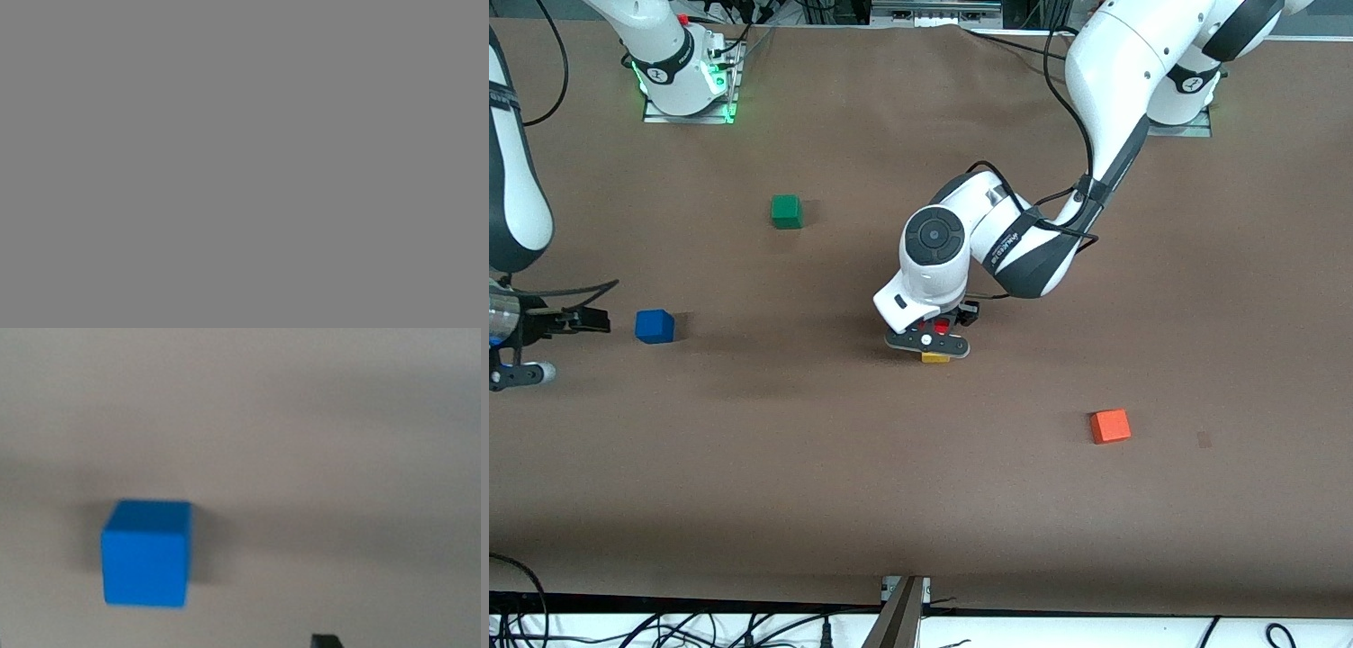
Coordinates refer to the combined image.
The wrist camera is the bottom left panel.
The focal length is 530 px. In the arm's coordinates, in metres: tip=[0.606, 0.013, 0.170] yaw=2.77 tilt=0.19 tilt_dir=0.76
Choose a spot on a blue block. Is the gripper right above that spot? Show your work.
Blue block: at (147, 553)
Spot straight below the gripper: (198, 468)
Error right in the picture ≈ -0.027 m
Error up in the picture ≈ -0.036 m
Picture right, in the arm's axes = (cos(yaw), sin(yaw)) = (cos(2.77), sin(2.77)) = (-0.932, 0.363)
Picture up, in the arm's axes = (-sin(yaw), cos(yaw)) = (-0.363, -0.932)
Move = error right * picture right + error up * picture up = -0.027 * (-0.932, 0.363) + (-0.036) * (-0.363, -0.932) = (0.038, 0.024) m
Goal = tip + move = (0.606, 0.013) + (0.038, 0.024) = (0.644, 0.037) m
Distance to move = sqrt(0.038^2 + 0.024^2) = 0.045 m
Lined up (within 0.02 m)? 0.045 >= 0.02, so no
